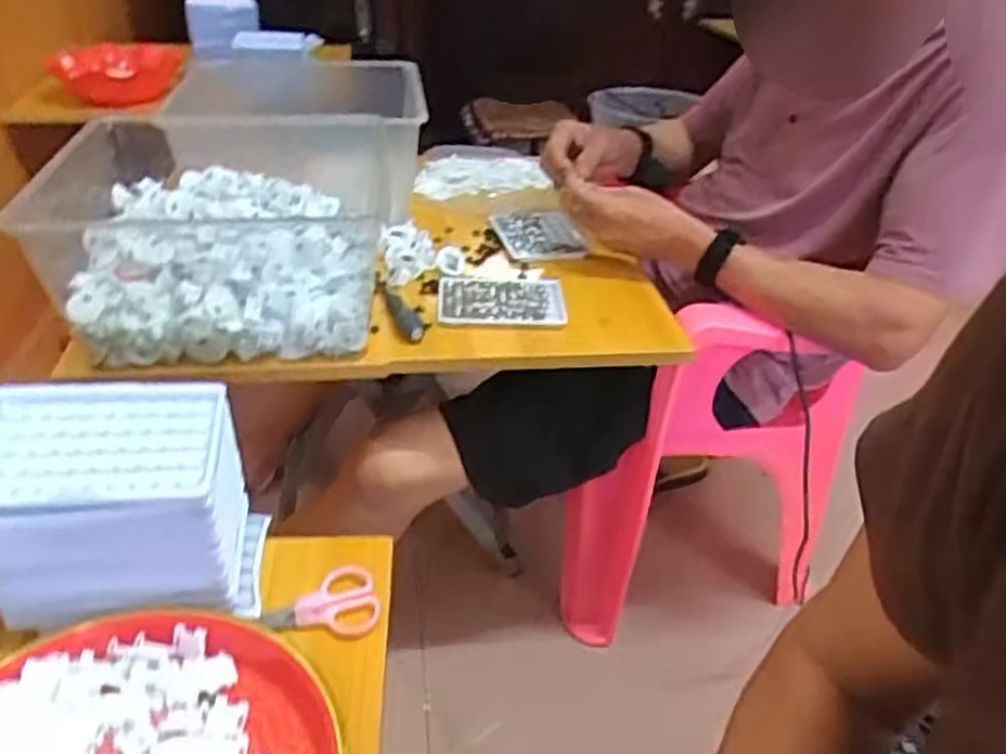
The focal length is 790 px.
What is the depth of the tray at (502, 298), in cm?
83.3
